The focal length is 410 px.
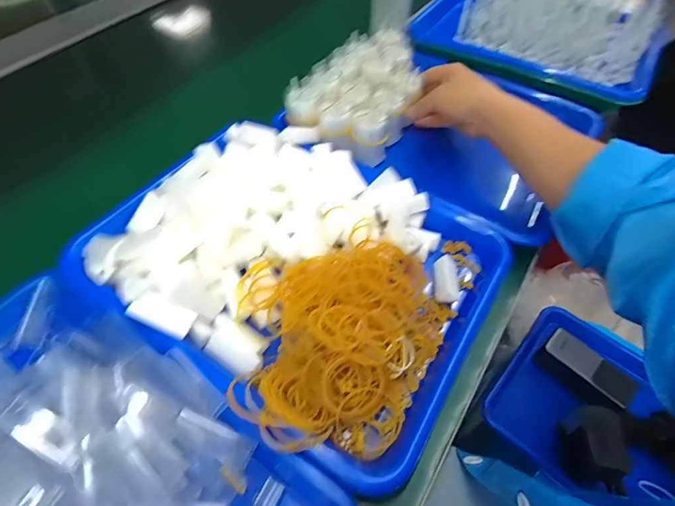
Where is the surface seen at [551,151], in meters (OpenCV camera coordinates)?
(0.196, -0.093, 0.370)

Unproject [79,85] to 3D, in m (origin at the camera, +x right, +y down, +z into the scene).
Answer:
(-0.876, -0.570, 1.412)

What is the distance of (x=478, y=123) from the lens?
406 millimetres

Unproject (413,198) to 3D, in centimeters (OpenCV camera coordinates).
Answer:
(7.1, -5.1, 38.1)

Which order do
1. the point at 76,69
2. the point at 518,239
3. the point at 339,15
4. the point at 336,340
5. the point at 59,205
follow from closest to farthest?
the point at 336,340, the point at 518,239, the point at 339,15, the point at 76,69, the point at 59,205

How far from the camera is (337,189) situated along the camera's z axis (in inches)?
15.87

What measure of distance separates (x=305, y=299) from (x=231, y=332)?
6.6cm

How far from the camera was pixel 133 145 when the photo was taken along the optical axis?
5.153 feet

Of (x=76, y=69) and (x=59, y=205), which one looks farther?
(x=59, y=205)

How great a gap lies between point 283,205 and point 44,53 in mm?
1439

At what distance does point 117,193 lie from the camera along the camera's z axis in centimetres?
162.8

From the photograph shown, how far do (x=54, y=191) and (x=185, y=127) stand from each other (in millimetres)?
530

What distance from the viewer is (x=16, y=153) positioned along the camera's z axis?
4.747ft

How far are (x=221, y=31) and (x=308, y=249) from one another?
1.31 metres

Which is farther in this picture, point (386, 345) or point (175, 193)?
point (175, 193)

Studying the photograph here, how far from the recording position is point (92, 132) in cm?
150.5

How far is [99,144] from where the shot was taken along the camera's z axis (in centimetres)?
153.9

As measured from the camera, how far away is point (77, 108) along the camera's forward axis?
1.46 metres

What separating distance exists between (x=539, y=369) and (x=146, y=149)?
1.54m

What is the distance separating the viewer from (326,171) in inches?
15.90

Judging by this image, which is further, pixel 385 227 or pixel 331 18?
pixel 331 18

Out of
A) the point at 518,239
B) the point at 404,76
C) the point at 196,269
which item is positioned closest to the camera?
the point at 196,269

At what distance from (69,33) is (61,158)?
0.43 m
